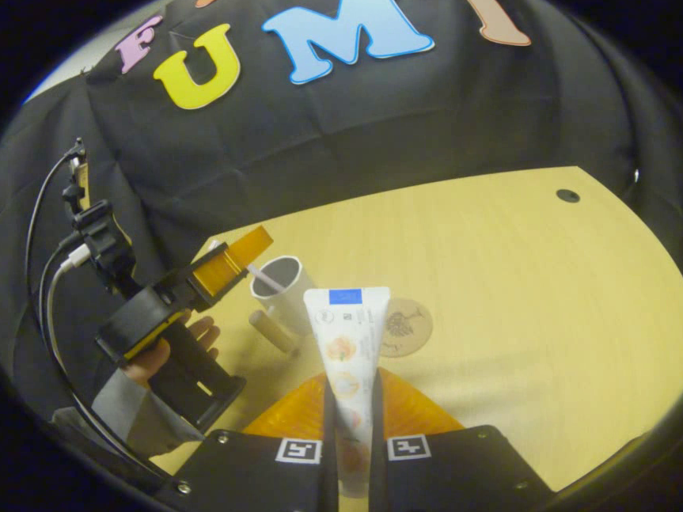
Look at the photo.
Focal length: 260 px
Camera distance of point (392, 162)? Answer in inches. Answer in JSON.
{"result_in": 22.2}
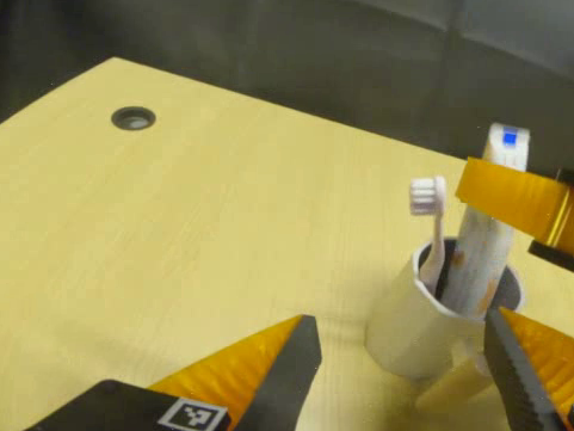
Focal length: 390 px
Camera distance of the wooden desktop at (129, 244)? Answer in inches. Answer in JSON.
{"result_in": 13.3}
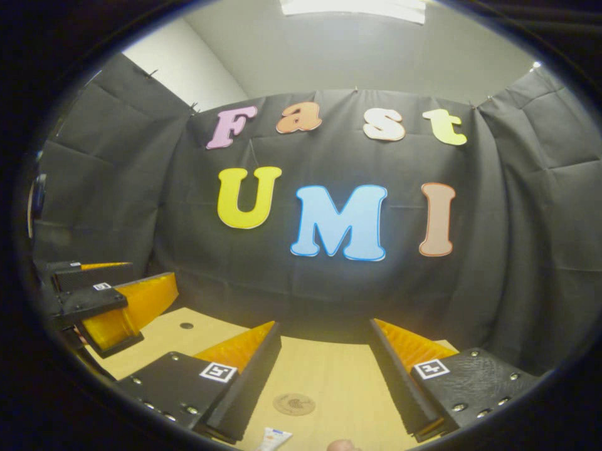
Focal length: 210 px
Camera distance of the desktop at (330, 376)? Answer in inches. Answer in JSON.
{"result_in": 15.4}
